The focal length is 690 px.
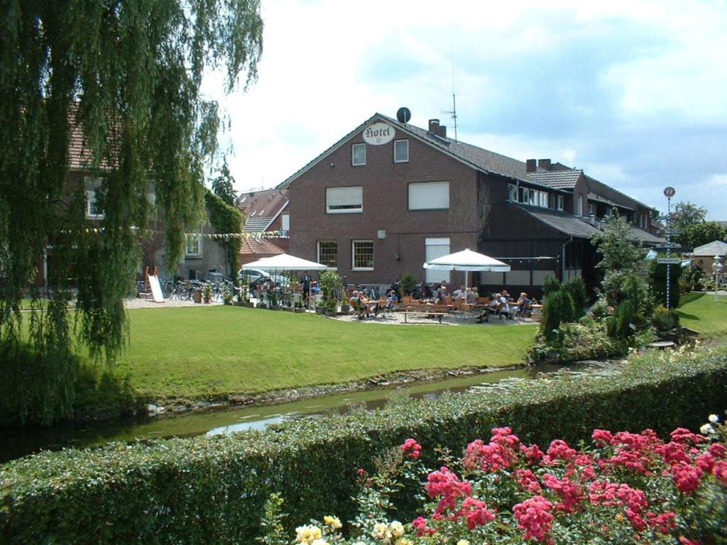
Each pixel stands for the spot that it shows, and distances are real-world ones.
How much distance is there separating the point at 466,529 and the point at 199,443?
2.69 meters

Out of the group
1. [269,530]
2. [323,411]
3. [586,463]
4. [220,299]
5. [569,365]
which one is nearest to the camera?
[269,530]

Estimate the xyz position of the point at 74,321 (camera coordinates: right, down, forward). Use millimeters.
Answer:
(-5253, 896, 12492)

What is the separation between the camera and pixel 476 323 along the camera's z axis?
26.0m

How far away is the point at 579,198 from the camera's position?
4231 cm

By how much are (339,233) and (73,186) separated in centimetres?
2588

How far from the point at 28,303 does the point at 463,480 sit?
9353 millimetres

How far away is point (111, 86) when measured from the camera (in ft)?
36.4

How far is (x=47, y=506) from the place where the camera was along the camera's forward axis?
5.05 metres

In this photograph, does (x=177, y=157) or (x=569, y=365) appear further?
(x=569, y=365)

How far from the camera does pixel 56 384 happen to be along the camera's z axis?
11.6 meters

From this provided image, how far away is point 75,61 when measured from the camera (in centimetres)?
1089

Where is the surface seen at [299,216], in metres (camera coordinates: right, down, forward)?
(-3.56, -3.17, 38.59)

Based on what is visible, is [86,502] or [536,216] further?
[536,216]

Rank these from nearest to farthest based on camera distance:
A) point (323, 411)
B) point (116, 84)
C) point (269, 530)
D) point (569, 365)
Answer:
point (269, 530) < point (116, 84) < point (323, 411) < point (569, 365)

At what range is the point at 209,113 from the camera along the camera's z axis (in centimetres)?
1326

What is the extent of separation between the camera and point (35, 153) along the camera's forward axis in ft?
35.8

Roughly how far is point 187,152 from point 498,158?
31.6 m

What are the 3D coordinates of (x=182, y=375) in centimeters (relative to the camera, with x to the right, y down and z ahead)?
(-408, 231, 1546)

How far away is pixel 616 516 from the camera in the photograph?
15.8 ft

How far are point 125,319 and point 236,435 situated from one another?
6815 millimetres

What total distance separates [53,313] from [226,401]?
4.60 metres

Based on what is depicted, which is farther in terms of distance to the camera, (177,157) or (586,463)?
(177,157)
